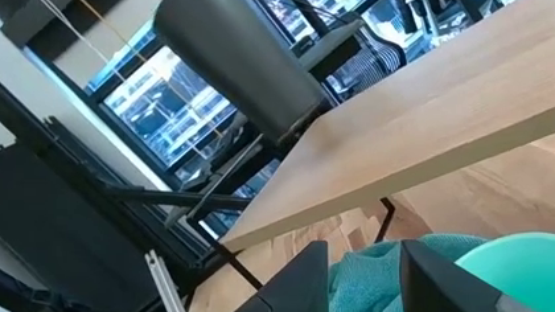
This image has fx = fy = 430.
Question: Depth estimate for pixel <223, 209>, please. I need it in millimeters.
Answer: The depth is 796 millimeters.

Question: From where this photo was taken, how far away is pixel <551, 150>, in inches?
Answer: 15.5 inches.

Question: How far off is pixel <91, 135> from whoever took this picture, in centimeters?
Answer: 351.1 centimeters, roughly.

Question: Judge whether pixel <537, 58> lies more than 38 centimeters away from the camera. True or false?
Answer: false

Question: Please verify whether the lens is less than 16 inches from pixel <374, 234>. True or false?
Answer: false

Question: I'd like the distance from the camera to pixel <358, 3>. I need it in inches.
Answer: About 136.6 inches.

